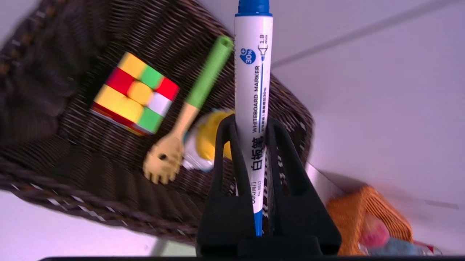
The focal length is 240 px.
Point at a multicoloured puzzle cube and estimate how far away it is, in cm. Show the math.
Position in the image: (134, 98)
Opposite edges: (107, 80), (166, 113)
Apparent span = sqrt((166 - 107)^2 + (113 - 80)^2) = 68 px
True span: about 5.9 cm
Distance = focal length * true span / apparent span = 240 * 5.9 / 68 = 20.8 cm
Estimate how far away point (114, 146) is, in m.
0.257
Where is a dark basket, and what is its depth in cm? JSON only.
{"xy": [71, 157], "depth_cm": 20.5}
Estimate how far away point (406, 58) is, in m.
0.202
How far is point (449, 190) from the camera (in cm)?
36.3
